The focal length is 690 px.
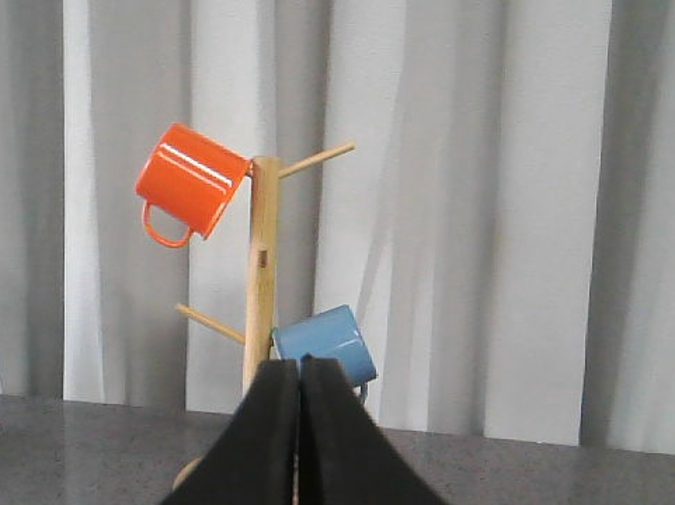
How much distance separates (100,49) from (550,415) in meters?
0.567

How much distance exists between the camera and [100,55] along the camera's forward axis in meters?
0.637

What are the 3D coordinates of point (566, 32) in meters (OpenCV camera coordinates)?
(0.204, -0.197, 0.634)

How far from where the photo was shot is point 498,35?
658 mm

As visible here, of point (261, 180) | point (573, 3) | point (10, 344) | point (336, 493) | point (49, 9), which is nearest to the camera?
point (336, 493)

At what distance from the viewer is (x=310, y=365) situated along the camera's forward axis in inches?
4.26

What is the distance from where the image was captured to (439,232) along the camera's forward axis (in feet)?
2.250

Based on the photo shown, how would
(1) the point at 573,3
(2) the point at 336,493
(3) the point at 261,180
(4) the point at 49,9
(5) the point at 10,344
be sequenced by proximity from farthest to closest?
(5) the point at 10,344 → (4) the point at 49,9 → (1) the point at 573,3 → (3) the point at 261,180 → (2) the point at 336,493

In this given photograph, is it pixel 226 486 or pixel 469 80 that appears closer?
pixel 226 486

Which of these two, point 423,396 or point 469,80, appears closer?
point 469,80

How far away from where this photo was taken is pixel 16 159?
696 millimetres

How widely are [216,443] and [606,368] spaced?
70.5cm

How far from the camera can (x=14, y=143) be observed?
0.692 metres

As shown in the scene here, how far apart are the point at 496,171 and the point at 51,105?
17.92 inches

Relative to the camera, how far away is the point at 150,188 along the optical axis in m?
0.500

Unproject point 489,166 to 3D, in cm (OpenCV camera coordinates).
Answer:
(14.7, -8.4, 68.5)

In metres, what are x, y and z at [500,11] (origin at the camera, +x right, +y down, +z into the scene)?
(0.151, -0.224, 0.655)

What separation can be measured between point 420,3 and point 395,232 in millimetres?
210

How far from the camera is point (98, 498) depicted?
567mm

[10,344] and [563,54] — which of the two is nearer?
[563,54]

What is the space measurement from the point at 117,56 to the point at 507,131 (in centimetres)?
37.8

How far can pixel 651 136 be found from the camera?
664 millimetres

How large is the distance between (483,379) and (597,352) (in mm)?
116
